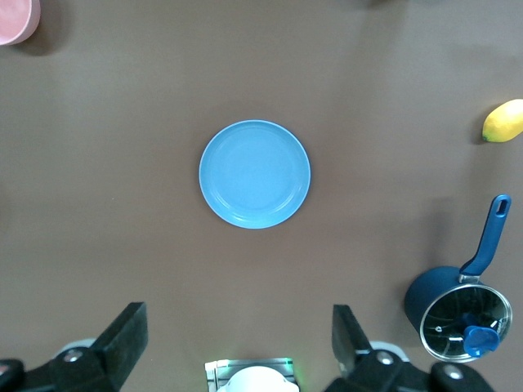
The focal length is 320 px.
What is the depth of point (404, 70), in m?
0.547
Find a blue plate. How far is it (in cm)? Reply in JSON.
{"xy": [255, 167], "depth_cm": 58.4}
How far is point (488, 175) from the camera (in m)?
0.601
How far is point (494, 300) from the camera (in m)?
0.572
